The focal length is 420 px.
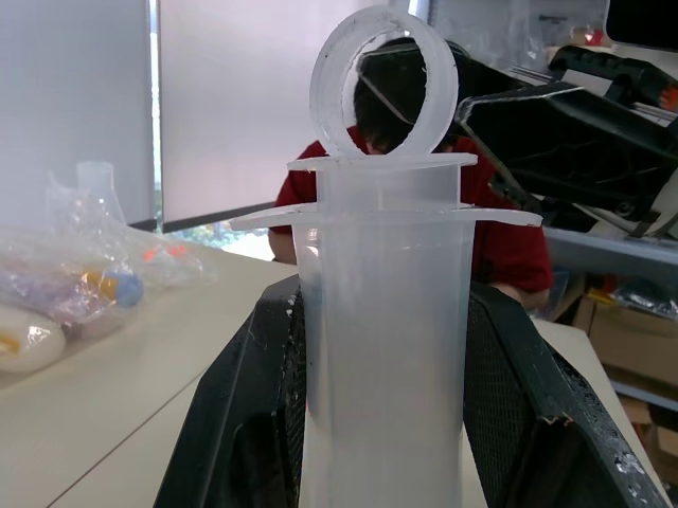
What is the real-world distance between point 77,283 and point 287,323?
361 mm

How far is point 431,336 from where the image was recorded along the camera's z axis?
0.081 meters

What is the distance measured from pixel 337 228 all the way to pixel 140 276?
43.7 centimetres

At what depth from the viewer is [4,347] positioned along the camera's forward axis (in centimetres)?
30.7

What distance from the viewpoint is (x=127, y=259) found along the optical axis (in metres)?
0.441

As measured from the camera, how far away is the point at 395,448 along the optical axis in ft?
0.285

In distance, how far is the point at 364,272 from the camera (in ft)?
0.259

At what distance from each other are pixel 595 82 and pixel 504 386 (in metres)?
0.104

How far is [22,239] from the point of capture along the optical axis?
0.400 metres

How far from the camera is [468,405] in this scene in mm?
84

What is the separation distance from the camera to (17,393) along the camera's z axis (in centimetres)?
33.0

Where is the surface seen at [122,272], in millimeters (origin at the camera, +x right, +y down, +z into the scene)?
(-212, 15, 404)

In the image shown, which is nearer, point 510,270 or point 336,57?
point 336,57

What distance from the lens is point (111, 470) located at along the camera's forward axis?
0.279 meters

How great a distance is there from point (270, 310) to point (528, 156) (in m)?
0.072

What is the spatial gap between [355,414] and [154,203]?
3.278 feet

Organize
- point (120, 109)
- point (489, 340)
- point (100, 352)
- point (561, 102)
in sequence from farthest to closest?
point (120, 109), point (100, 352), point (561, 102), point (489, 340)

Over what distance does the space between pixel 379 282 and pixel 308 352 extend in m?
0.024

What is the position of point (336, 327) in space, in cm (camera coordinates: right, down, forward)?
(-0.1, 1.4, 8.3)

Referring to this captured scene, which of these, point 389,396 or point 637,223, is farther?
point 637,223

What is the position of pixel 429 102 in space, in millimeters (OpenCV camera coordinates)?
(18, -30, 81)

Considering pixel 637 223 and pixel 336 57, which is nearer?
pixel 336 57

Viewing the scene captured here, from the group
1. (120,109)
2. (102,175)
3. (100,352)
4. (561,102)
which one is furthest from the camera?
(120,109)
